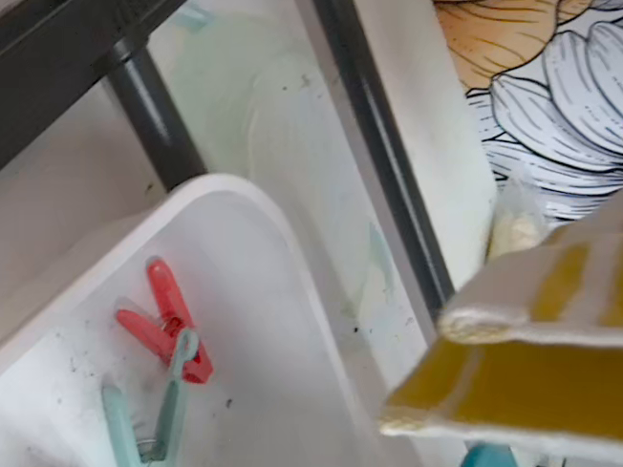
<question>Does the camera see the point at (478, 11) from a shorter distance than the point at (343, 238)?</question>
<answer>no</answer>
<question>Next: depth of the point at (483, 254) minus depth of the point at (69, 433). Use mm. Number only.</question>
<answer>383</answer>
<question>Estimate the distance between the camera and the point at (426, 234). Use mm. Number only.</question>
<answer>438</answer>
